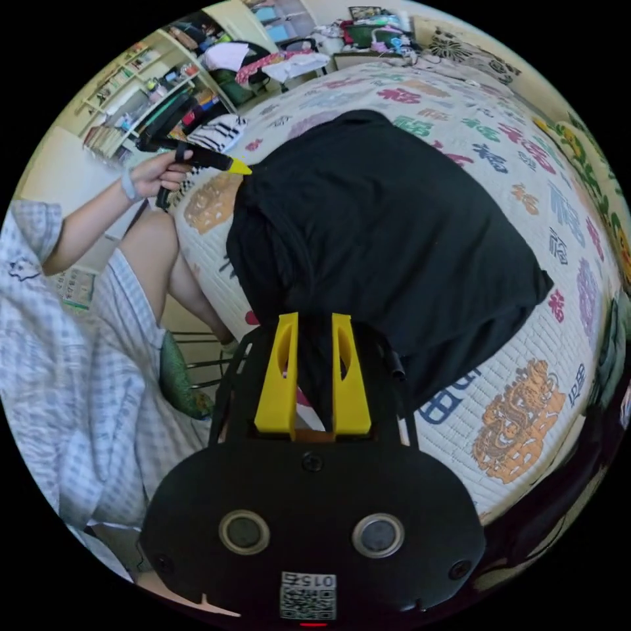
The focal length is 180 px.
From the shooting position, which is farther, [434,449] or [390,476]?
[434,449]

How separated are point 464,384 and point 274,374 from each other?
7.44 inches

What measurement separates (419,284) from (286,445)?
163 mm

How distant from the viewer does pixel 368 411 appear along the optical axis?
0.062 meters

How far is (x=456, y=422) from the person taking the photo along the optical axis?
140mm

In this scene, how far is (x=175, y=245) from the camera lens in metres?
0.314

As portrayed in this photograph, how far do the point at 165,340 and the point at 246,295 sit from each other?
206 millimetres

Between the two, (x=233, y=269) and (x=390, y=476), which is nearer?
(x=390, y=476)

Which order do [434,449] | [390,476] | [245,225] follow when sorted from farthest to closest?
1. [245,225]
2. [434,449]
3. [390,476]

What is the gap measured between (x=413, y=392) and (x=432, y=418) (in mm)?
38

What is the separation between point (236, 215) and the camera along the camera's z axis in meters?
0.246

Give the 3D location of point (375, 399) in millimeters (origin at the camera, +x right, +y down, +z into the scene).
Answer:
(24, 31, 67)

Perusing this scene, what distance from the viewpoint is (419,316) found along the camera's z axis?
0.499ft

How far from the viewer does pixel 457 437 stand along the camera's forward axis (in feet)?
0.446

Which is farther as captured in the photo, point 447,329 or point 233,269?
point 233,269

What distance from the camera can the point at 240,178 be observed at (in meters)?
0.279

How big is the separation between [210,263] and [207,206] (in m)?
0.147

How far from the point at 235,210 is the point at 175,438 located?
1.155 ft

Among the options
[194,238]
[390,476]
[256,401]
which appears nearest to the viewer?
[390,476]

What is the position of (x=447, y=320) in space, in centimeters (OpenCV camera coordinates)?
(12.2, 0.0, 14.6)

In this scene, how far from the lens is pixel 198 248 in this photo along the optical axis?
0.279 m

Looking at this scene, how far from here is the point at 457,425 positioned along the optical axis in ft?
0.457

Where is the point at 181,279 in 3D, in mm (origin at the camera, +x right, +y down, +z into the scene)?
(-309, -93, 350)
